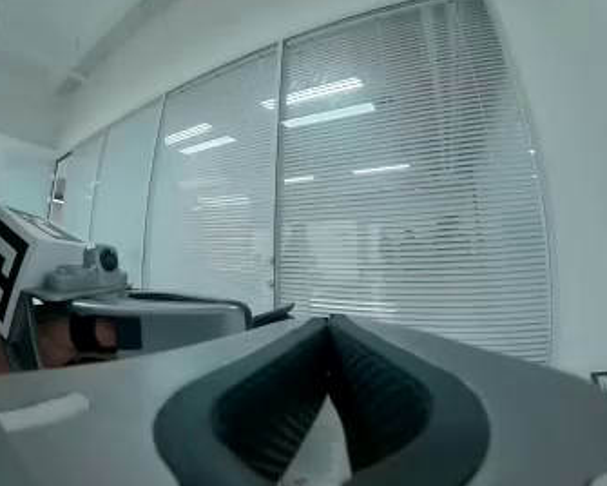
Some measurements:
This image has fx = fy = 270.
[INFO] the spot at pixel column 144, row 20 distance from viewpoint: 217 centimeters
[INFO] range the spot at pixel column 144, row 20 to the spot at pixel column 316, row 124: 272 centimeters
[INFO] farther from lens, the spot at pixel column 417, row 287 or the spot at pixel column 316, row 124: The spot at pixel column 316, row 124
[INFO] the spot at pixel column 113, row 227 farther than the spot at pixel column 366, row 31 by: 108 centimeters
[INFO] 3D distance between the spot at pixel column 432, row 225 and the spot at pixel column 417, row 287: 24 centimeters
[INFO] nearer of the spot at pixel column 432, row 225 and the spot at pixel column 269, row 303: The spot at pixel column 432, row 225
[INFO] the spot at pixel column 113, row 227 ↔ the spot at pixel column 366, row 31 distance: 244 centimeters
